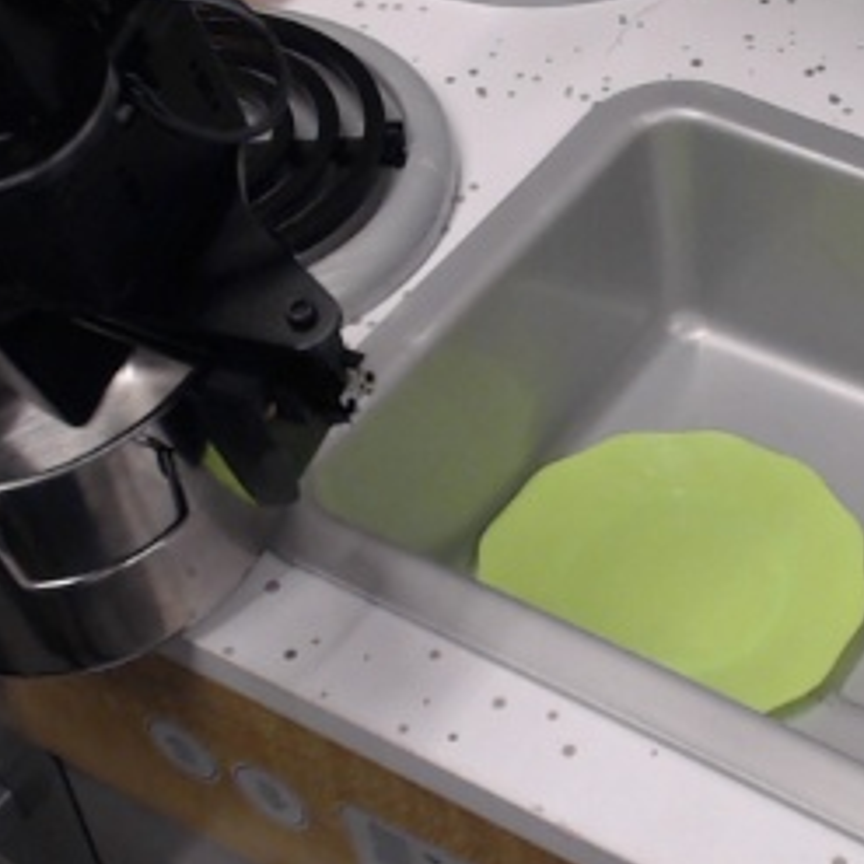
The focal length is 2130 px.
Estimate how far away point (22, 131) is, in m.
0.339
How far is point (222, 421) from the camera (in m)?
0.392
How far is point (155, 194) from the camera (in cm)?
37.4
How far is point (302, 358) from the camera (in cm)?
38.1
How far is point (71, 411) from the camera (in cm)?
43.9
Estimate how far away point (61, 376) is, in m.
0.432
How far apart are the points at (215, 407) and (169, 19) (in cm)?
7.1
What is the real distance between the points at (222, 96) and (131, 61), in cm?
3.0
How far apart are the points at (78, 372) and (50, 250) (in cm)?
7.7
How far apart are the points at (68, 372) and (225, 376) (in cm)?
6.6
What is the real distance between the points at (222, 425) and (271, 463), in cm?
1.4
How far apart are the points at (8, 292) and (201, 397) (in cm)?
5.0
